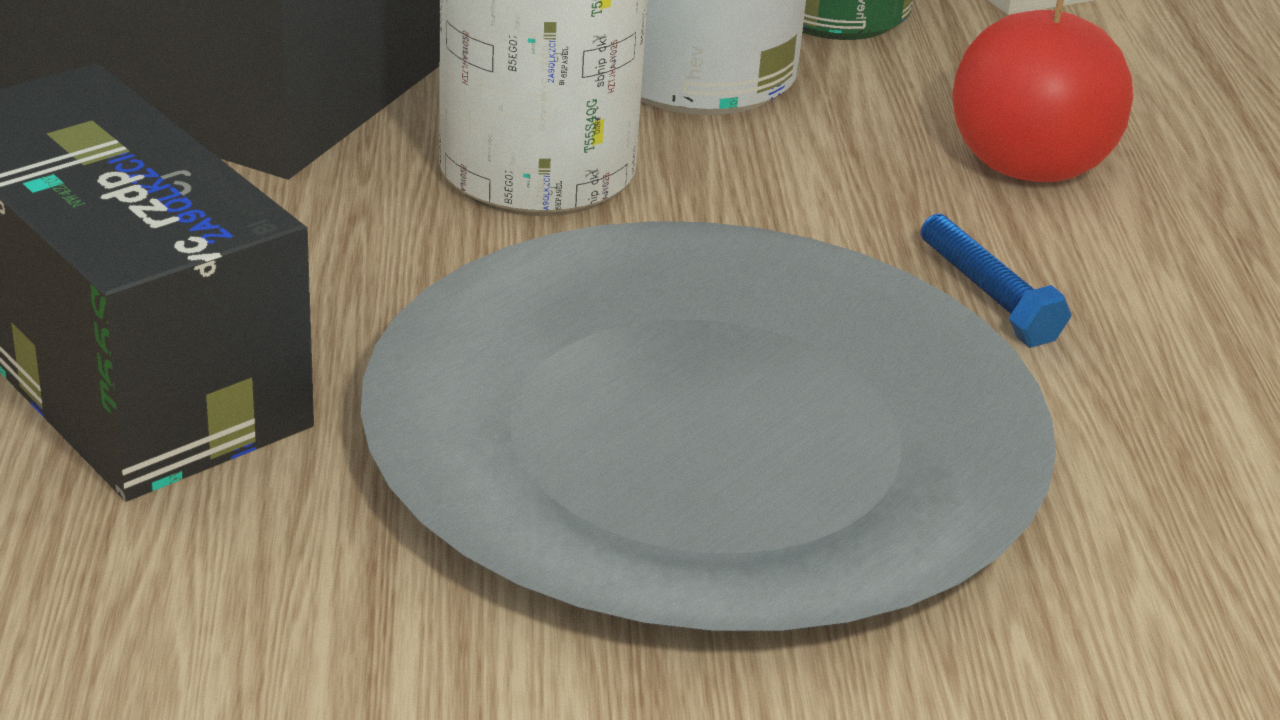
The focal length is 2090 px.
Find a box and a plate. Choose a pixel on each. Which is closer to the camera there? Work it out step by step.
Box: pixel (145, 286), depth ≈ 57.9 cm
Plate: pixel (708, 426), depth ≈ 65.5 cm
Comparison: 57.9 < 65.5
Answer: box
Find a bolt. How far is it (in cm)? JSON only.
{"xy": [1000, 283], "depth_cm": 72.0}
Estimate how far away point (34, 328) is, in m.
0.624
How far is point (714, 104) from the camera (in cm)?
82.7
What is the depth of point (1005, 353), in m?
0.680
